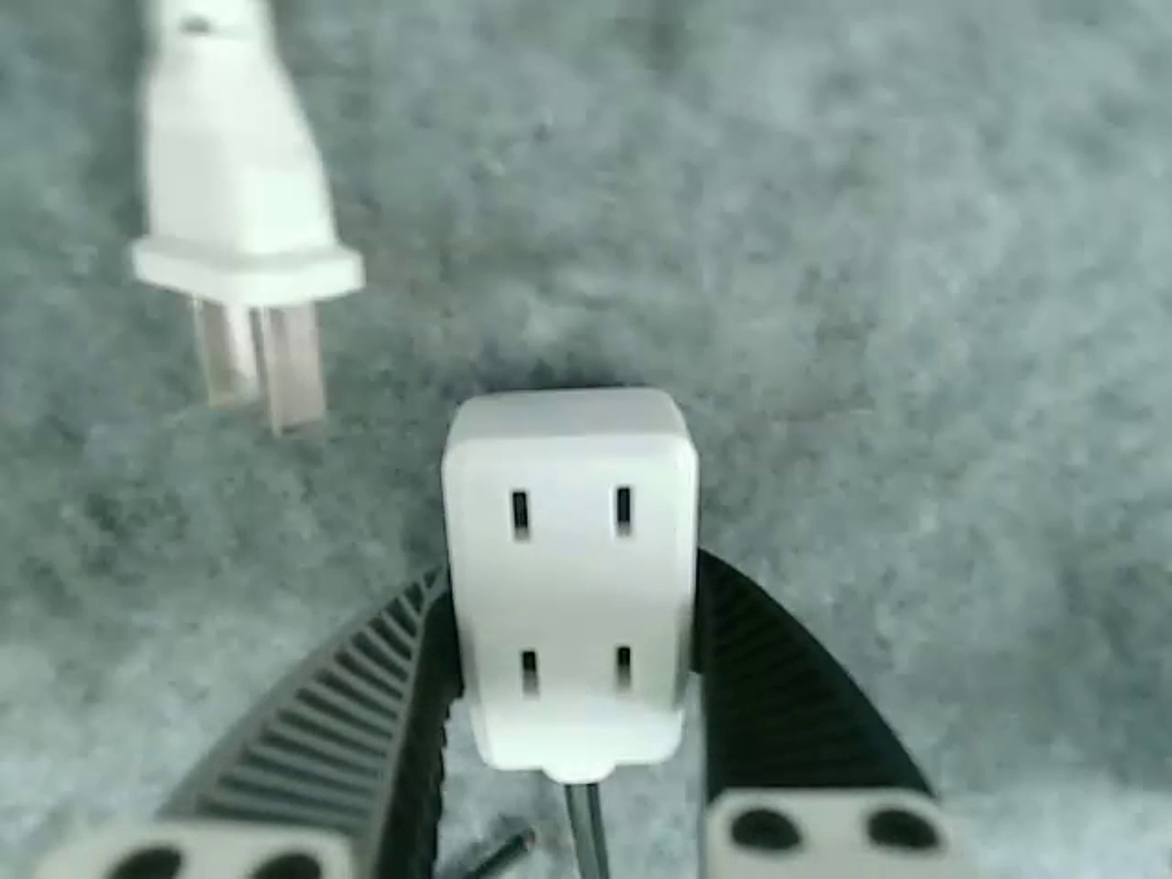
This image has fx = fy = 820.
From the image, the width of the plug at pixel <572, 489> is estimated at 30mm.
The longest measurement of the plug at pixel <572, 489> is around 56mm.
